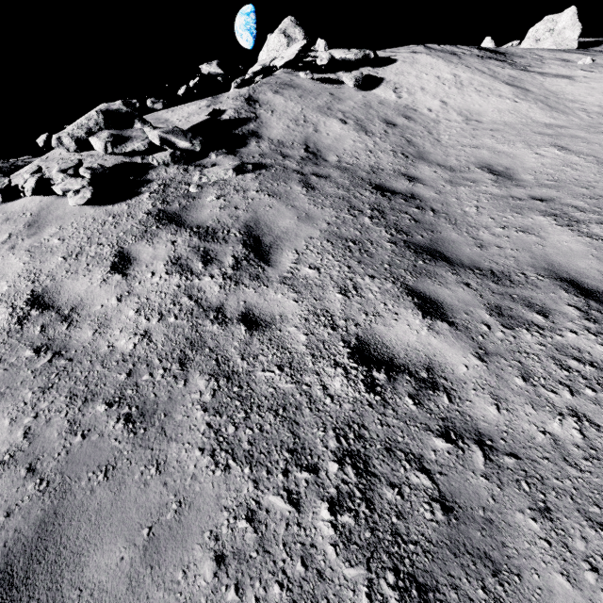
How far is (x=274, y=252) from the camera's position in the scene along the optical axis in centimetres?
428

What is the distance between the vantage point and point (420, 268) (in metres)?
4.03

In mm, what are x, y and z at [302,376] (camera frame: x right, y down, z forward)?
(14, 718, 2889)

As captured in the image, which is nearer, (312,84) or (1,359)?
(1,359)

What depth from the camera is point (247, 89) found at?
10.1 m

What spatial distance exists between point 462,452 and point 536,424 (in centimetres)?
72

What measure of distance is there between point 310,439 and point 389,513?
0.73 m

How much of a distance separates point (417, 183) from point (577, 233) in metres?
2.87

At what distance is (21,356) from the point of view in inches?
126

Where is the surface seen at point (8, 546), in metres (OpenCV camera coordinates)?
(-1.84, 1.55, 1.90)

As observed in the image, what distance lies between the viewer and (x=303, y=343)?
3154 millimetres

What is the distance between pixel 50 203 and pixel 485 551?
310 inches

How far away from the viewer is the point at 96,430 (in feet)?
8.26

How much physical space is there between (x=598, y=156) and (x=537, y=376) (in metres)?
7.22

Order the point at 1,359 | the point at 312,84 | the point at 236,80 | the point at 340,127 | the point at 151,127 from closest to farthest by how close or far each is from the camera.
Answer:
the point at 1,359 → the point at 151,127 → the point at 340,127 → the point at 312,84 → the point at 236,80

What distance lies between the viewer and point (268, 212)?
16.5 feet

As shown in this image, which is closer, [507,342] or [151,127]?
[507,342]

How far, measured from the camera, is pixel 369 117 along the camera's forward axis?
9031mm

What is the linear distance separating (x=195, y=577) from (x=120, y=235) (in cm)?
467

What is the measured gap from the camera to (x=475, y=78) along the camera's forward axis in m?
11.2

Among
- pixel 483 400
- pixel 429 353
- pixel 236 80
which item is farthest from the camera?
pixel 236 80

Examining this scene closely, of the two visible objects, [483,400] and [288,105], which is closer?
[483,400]

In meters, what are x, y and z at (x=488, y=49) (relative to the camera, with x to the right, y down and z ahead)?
(9.36, -12.61, 15.09)
